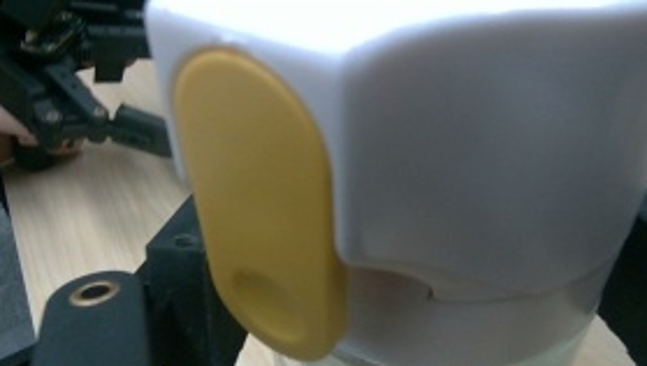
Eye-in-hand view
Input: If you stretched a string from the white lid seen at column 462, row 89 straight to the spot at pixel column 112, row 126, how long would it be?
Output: 0.295 m.
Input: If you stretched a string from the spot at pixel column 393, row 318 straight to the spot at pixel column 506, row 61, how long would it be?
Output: 0.036 m.
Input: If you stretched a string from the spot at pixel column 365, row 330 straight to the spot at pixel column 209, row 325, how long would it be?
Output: 0.024 m.
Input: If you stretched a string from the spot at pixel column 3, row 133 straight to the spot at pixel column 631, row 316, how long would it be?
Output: 0.389 m.
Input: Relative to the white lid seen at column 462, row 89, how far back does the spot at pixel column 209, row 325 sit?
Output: 0.033 m.
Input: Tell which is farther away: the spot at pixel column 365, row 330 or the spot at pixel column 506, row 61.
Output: The spot at pixel column 365, row 330.
